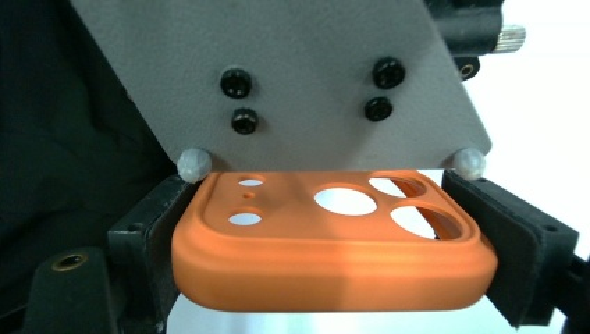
Estimate depth: the case at (327,256). Use centimetres. Tell me briefly.
5.7 centimetres.
Depth to pixel (558,131), please. Use centimetres. Answer in a sentence.
The depth is 24.3 centimetres.
Find the distance between pixel (209,272) and the camera. Use centimetres. Answer in a sentence.
It's 5.5 centimetres away.
From where the camera sits, does pixel (177,305) lie nearer than pixel (358,233)? Write 1 for yes and 0 for no.
0
Report the depth value at pixel (75,184). Use centimetres. Answer in a sentence.
It's roughly 23.4 centimetres from the lens.
